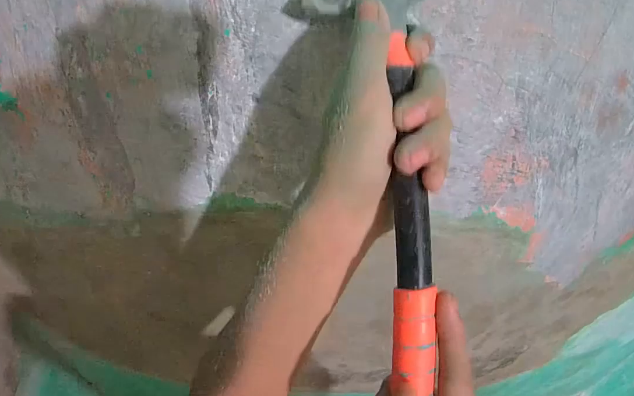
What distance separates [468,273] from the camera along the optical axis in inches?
17.27

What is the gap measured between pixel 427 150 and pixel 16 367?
0.80 m

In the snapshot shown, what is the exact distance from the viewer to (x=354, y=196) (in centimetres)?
18.5

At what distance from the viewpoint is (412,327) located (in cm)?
17.4

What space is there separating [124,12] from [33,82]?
0.12 meters

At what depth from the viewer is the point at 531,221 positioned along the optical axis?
0.38 m

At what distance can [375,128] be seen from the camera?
17.1 cm

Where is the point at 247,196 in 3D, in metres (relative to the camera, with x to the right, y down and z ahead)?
(-0.065, -0.001, 0.335)

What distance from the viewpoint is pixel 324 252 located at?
20.4cm

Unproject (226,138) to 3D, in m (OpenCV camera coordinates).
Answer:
(-0.076, -0.050, 0.292)

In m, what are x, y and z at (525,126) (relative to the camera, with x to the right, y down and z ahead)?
(0.201, -0.063, 0.296)

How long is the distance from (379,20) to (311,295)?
6.61 inches

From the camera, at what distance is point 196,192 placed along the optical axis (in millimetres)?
330

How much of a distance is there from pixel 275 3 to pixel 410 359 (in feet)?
0.78

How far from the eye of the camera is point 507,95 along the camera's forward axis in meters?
0.27

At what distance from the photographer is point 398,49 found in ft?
0.59
